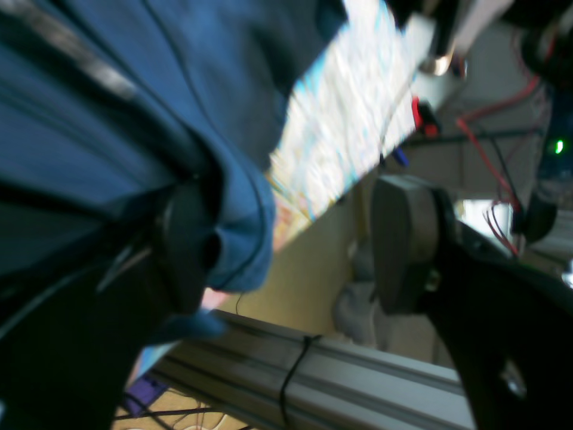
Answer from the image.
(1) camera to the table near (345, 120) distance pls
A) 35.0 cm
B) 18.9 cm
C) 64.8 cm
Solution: A)
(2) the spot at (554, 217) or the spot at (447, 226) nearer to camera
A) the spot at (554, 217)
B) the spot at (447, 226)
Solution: B)
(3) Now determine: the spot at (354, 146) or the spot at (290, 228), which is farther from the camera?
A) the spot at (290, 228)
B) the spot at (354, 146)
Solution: B)
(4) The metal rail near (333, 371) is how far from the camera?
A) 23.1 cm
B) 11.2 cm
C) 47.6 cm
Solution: A)
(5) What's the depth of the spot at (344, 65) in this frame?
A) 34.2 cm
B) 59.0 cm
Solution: A)
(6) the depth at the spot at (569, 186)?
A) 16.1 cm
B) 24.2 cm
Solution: B)
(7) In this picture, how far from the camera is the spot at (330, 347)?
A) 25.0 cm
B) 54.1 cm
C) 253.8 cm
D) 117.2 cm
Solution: A)
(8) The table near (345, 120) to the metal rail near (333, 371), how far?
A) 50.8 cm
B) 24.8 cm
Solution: B)
